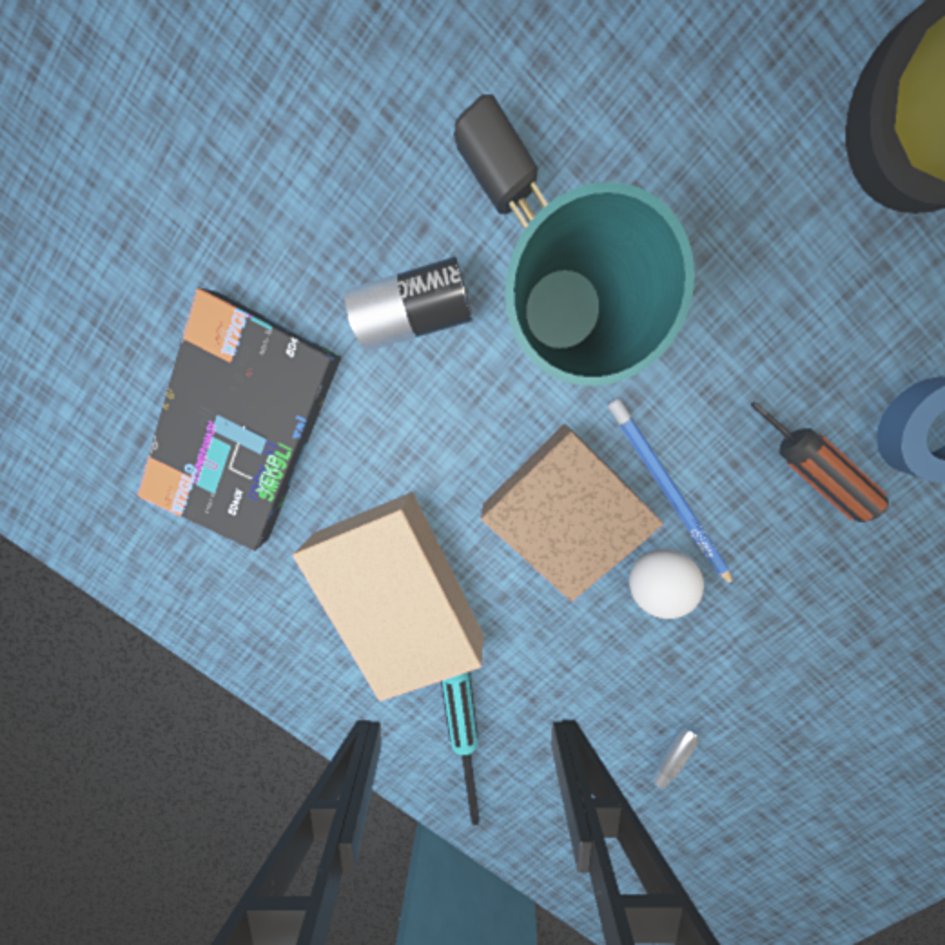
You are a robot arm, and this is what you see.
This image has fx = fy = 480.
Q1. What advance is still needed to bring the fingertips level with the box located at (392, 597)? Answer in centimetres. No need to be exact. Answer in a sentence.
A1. The fingertips would draw even with the box located at (392, 597) after a forward move of 17 centimetres.

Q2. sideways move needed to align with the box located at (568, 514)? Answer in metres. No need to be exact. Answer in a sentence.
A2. The lateral move that lines the hand up with the box located at (568, 514) is 0.06 metres to the right.

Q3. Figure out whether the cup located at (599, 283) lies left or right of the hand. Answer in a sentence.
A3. With respect to the fingers, the cup located at (599, 283) is located on the right.

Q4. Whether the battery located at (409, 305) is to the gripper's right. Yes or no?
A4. no

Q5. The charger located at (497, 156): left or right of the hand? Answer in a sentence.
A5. The lateral correction needed for the charger located at (497, 156) is to the right.

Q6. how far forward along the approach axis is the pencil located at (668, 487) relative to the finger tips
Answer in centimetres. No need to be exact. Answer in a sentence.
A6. The approach-axis offset between the TCP and the pencil located at (668, 487) is 18 centimetres.

